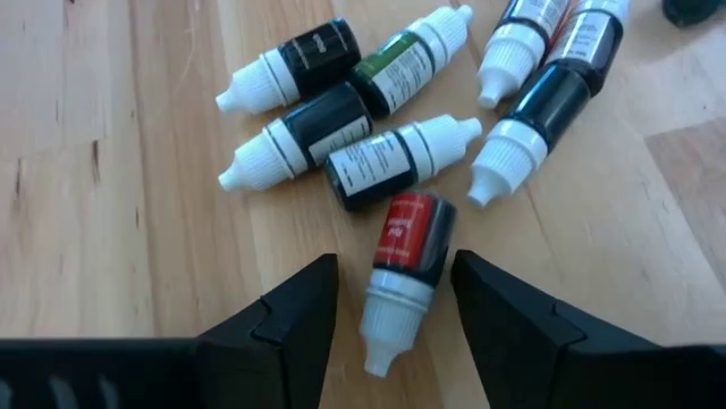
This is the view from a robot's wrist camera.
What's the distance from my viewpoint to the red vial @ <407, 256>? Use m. 0.084
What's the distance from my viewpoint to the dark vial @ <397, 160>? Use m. 0.093
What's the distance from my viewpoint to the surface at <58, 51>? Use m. 0.118
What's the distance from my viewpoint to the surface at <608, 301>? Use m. 0.088
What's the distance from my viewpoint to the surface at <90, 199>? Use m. 0.106
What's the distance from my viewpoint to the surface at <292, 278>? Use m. 0.087
